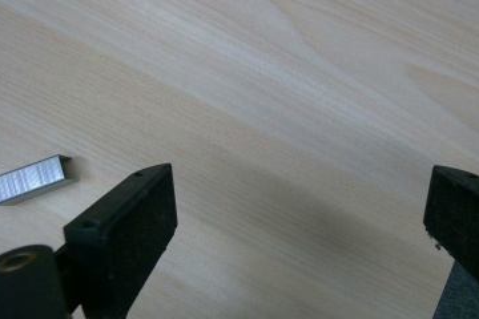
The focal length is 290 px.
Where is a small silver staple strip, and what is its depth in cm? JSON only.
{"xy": [33, 180], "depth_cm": 12.9}
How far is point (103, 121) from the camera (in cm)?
14.4
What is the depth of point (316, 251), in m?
0.136
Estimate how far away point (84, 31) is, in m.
0.151
